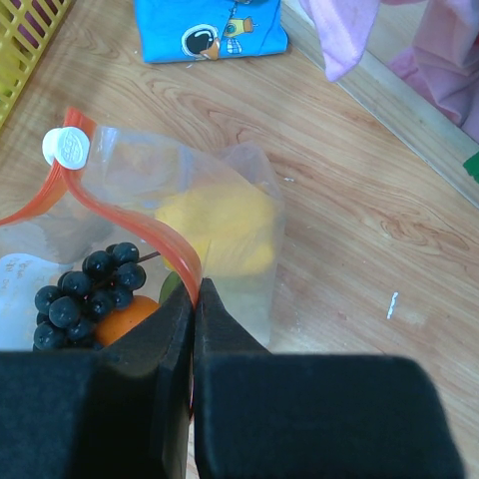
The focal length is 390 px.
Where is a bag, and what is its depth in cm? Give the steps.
Location: (198, 29)
Edges: (140, 31), (283, 31)
Span in pixels = 283 - 140 = 143 px
Real span: about 14.9 cm
Distance = focal length * real span / span in pixels = 390 * 14.9 / 143 = 40.6 cm
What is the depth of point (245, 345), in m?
0.08
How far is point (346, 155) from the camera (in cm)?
38.5
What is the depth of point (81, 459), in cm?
3.1
